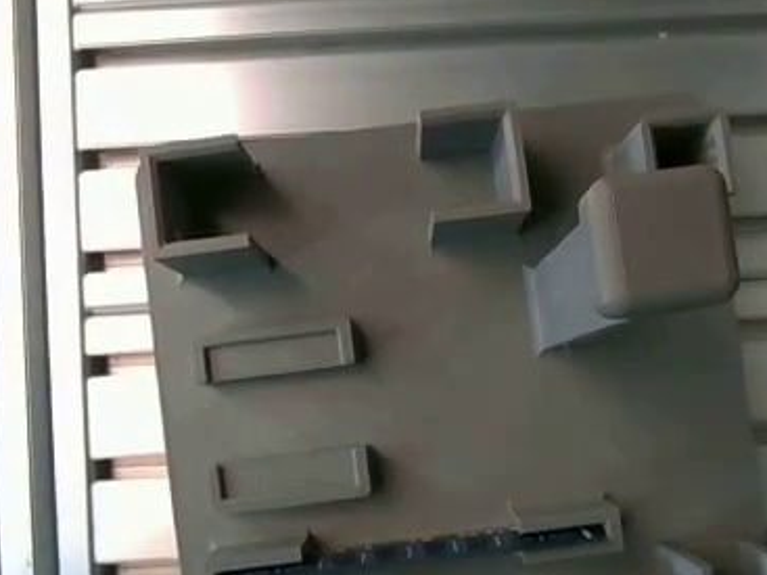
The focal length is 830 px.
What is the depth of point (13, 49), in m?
0.318
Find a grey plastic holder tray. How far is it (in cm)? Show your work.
Position in the image: (408, 481)
Edges: (166, 429), (741, 364)
Span in pixels = √((741 - 166)² + (429 - 364)²) = 579 px
Real span ≈ 21.6 cm
Distance from the camera = focal length · real span / span in pixels = 830 · 21.6 / 579 = 31.0 cm
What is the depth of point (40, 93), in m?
0.323
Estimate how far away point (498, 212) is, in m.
0.269
